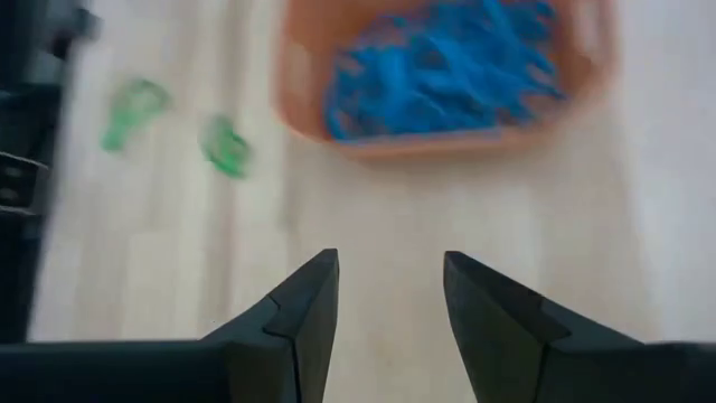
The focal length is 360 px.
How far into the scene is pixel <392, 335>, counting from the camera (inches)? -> It's roughly 8.0in from the lens.
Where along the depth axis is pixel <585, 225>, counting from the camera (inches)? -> About 7.3in from the camera.
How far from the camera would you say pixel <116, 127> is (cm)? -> Depth: 30.2cm.
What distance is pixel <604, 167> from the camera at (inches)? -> Somewhere near 7.5in.
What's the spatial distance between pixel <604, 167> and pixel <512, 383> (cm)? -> About 16.5cm.
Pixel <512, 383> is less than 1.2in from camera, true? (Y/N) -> N
